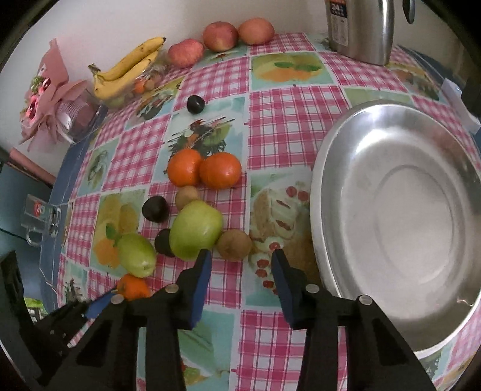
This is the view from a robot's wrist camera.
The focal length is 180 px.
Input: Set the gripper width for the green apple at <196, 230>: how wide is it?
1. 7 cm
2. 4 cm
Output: 2.
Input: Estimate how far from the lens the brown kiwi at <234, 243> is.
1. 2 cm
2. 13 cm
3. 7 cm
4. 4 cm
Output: 2.
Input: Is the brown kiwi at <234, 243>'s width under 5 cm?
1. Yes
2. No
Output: 1.
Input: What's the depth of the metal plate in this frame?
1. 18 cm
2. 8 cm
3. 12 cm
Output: 3.
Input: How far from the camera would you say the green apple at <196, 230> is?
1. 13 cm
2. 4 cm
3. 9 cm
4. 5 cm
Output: 1.
